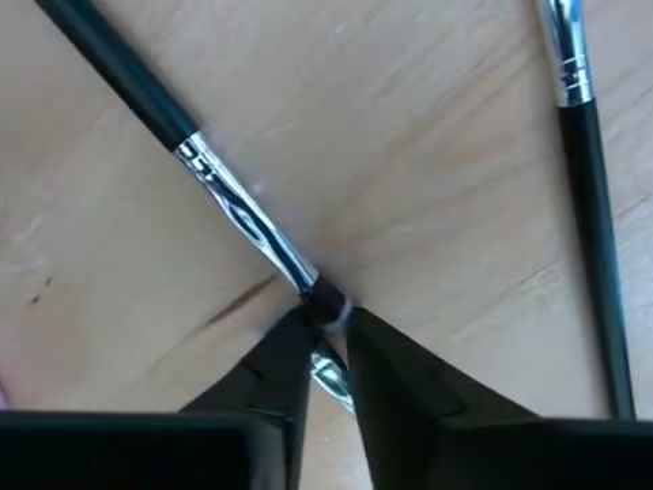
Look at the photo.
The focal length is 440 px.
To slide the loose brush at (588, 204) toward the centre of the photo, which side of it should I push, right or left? right
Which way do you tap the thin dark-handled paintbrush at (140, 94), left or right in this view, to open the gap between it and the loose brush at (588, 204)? left
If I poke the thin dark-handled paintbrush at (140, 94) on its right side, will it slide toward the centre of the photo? no
